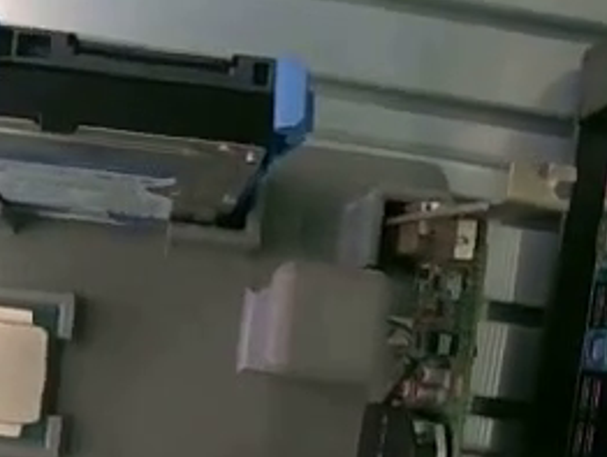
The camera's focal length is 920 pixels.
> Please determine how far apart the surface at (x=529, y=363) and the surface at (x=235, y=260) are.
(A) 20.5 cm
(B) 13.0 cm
(B) 13.0 cm
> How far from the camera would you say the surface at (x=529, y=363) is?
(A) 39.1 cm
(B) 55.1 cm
(A) 39.1 cm
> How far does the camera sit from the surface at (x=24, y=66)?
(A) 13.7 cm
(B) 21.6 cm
(B) 21.6 cm
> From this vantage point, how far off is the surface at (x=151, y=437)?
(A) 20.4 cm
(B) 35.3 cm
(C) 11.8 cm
(B) 35.3 cm
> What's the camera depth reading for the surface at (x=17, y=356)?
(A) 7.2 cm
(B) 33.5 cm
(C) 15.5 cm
(B) 33.5 cm
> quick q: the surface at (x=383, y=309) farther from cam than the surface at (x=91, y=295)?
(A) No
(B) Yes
(A) No
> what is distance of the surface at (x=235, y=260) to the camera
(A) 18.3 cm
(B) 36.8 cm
(B) 36.8 cm
